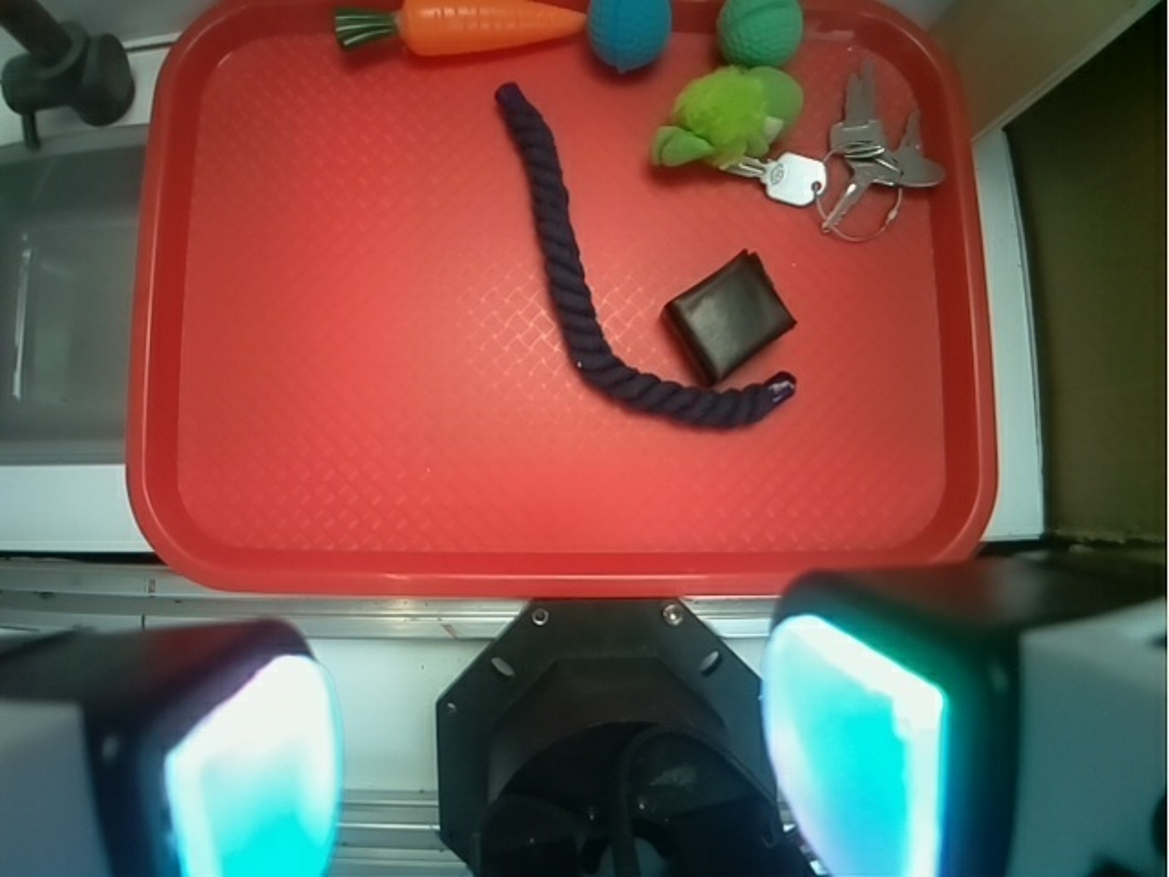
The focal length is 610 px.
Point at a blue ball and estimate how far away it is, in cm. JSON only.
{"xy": [625, 30], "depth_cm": 27.2}
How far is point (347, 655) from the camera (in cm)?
28.4
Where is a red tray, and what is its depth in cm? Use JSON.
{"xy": [368, 475], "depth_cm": 28.7}
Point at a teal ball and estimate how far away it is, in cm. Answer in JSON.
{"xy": [758, 28], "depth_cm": 27.1}
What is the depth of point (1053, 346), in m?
0.29
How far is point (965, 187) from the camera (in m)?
0.29
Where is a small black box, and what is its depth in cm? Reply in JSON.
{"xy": [729, 316], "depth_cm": 27.2}
